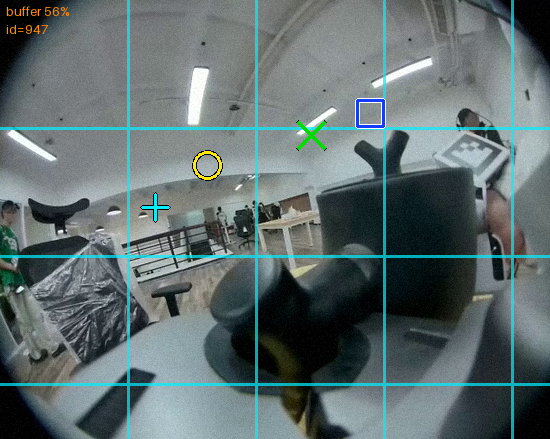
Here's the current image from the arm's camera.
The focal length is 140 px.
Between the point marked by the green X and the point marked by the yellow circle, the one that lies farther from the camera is the point marked by the green X.
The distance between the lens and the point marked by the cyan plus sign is 4.07 meters.
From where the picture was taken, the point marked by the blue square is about 2.80 meters away.
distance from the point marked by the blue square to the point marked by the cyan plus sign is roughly 7.51 meters
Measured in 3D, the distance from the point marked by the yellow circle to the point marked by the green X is 3.48 meters.
